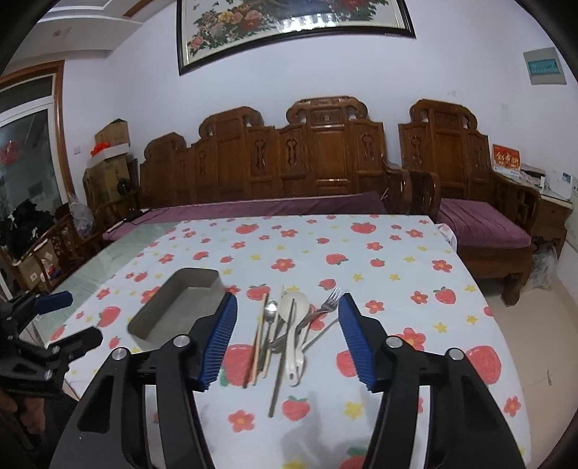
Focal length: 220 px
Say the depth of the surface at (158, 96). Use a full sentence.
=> The z-distance from the camera to the surface at (158, 96) is 143 cm.
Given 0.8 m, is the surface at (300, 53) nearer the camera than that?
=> nope
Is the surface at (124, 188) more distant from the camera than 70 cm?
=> yep
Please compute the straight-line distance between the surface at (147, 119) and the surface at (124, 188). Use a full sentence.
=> The distance from the surface at (147, 119) to the surface at (124, 188) is 70 cm.
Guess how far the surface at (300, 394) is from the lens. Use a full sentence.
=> The surface at (300, 394) lies at roughly 25 cm from the camera.
